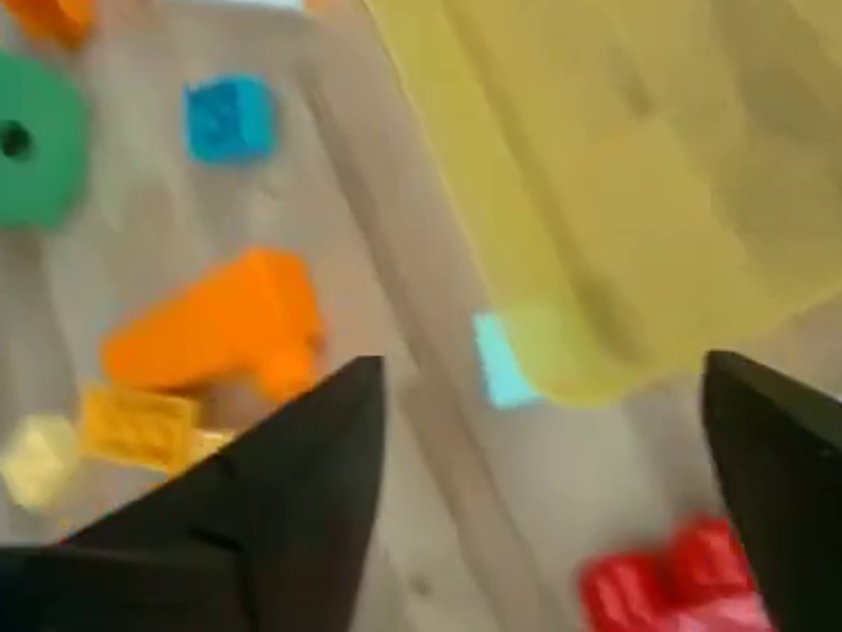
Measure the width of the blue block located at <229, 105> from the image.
4.0 centimetres
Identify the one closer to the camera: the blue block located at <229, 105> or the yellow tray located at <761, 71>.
The yellow tray
